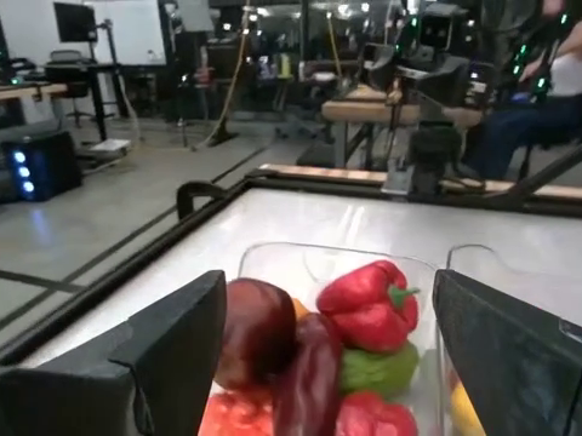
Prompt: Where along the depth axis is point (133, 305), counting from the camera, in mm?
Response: Estimated at 468mm.

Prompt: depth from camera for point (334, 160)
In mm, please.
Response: About 2400mm from the camera.

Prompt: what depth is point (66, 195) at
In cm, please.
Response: Roughly 337.6cm.

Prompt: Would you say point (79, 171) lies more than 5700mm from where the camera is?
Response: no

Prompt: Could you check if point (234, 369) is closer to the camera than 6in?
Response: no

